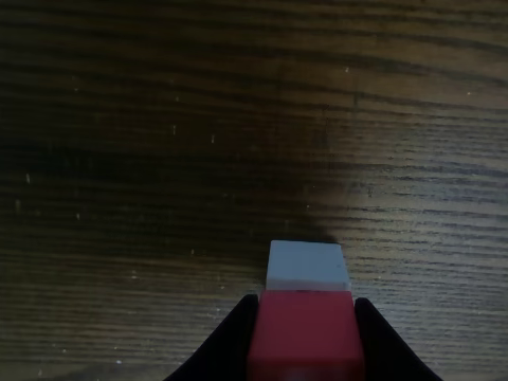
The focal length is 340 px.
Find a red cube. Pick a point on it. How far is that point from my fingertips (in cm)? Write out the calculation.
Where the fingertips would meet: pixel (302, 318), depth: about 9.6 cm
Red cube: pixel (305, 345), depth: about 7.7 cm
Ahead = object depth - fingertip depth = 7.7 - 9.6 = -1.9 cm
Right of the fingertips: about 0.1 cm
Down from the fingertips: about -0.1 cm
Distance = sqrt(ahead^2 + right^2 + down^2) = sqrt((-1.9)^2 + 0.1^2 + (-0.1)^2) = 1.9 cm
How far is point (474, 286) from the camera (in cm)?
13.5
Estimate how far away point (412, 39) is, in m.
0.109
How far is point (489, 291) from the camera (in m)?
0.136
